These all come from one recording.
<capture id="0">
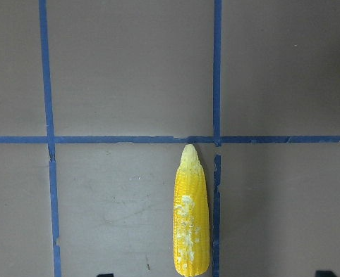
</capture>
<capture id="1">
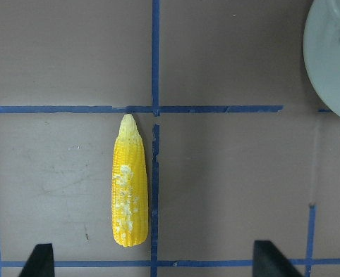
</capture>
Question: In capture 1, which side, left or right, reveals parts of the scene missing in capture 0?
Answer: right

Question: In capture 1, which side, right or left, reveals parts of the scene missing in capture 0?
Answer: right

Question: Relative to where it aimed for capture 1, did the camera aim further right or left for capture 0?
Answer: left

